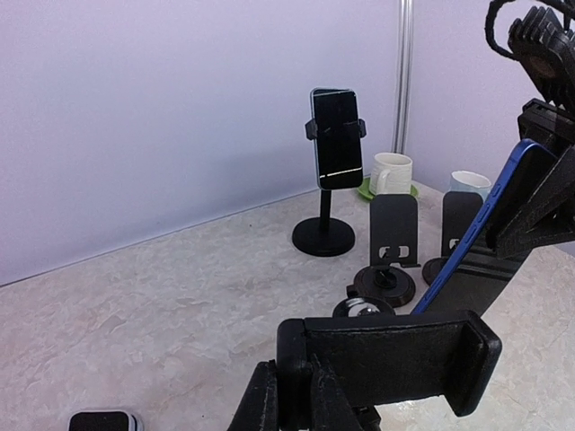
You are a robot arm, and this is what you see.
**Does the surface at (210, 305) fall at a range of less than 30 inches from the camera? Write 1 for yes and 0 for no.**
1

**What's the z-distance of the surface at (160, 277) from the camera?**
It's roughly 18.7 inches from the lens.

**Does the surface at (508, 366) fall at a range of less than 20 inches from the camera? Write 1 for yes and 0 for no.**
1

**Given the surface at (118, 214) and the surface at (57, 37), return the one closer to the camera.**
The surface at (57, 37), I think.

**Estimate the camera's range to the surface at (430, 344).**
The depth is 3.8 inches.

